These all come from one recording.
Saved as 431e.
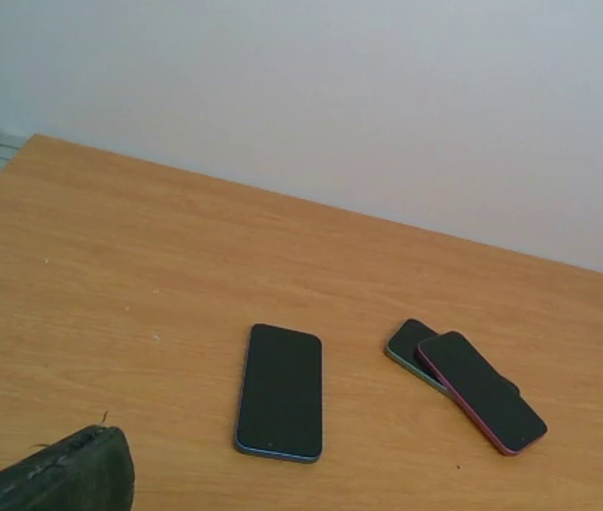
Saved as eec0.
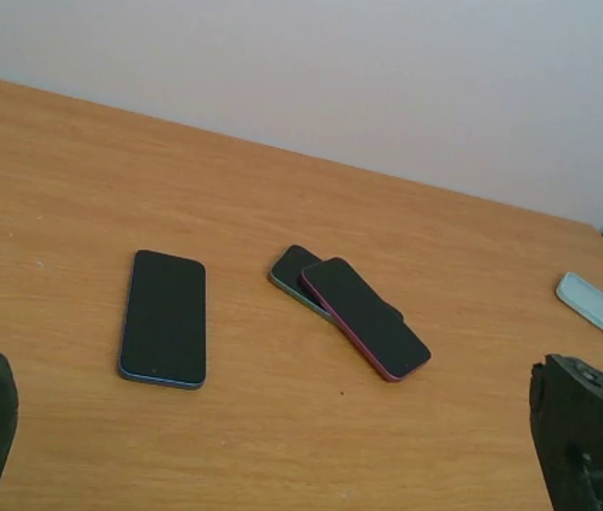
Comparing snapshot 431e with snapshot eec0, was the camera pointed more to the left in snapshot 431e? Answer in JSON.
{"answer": "yes"}

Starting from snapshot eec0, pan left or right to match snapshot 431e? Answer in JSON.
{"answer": "left"}

